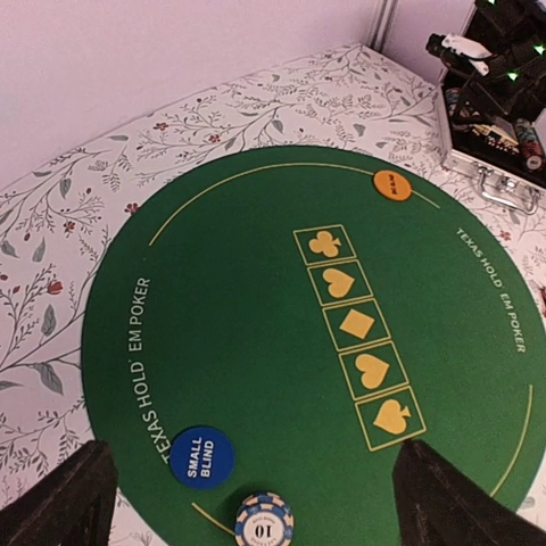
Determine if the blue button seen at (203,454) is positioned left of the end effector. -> Yes
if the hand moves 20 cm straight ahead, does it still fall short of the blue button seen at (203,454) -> No
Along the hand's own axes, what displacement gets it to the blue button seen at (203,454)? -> 3.9 cm left, 15.2 cm down, 11.8 cm forward
